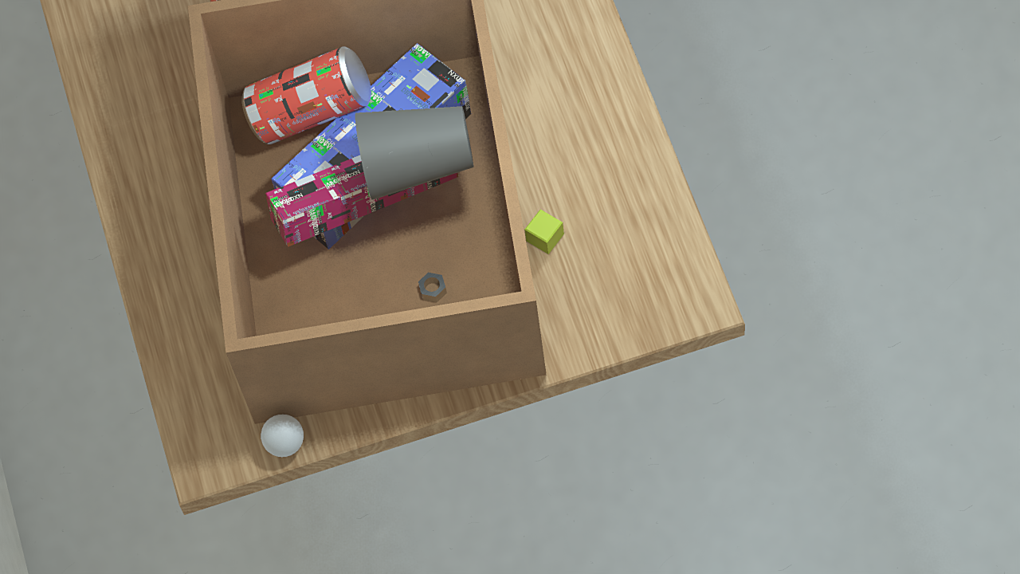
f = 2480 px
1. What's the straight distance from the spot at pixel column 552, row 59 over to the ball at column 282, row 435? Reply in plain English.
The straight-line distance between the spot at pixel column 552, row 59 and the ball at column 282, row 435 is 0.53 m.
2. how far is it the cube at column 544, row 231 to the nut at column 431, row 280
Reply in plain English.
distance from the cube at column 544, row 231 to the nut at column 431, row 280 is roughly 0.13 m
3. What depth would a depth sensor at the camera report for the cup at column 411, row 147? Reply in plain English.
From where the picture was taken, the cup at column 411, row 147 is about 2.43 m away.
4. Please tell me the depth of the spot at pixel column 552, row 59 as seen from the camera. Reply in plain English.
Measured from the camera, the spot at pixel column 552, row 59 is 2.69 m away.
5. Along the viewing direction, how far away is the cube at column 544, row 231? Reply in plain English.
From the viewpoint of this photo, the cube at column 544, row 231 is 2.56 m away.
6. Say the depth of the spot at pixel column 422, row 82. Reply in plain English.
The depth of the spot at pixel column 422, row 82 is 2.60 m.
